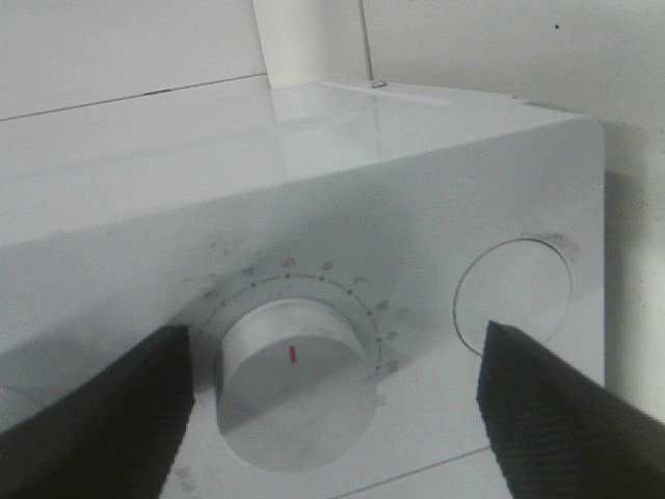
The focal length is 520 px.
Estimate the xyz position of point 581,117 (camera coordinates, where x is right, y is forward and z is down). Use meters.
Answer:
(0.063, 0.132, -0.028)

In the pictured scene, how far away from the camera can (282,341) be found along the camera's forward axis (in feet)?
0.368

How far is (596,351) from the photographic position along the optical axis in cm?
15.3

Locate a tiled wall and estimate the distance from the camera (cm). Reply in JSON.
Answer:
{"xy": [499, 51], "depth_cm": 20.4}

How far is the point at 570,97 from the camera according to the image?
170 mm

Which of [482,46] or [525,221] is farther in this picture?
[482,46]

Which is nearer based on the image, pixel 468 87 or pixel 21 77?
pixel 468 87

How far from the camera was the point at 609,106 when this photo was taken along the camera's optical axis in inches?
6.07

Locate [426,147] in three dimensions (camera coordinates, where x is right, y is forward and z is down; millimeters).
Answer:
(23, 129, -20)

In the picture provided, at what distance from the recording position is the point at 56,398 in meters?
0.120

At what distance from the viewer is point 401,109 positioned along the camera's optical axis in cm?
20.0

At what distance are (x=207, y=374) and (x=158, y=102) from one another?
81.2 centimetres

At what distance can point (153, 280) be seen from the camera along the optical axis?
0.385 ft

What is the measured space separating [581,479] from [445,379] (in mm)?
66

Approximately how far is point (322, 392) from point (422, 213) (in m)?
0.049

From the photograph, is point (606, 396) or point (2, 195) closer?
point (606, 396)

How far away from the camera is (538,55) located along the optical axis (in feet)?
0.594

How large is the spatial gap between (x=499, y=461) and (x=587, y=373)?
0.060 m
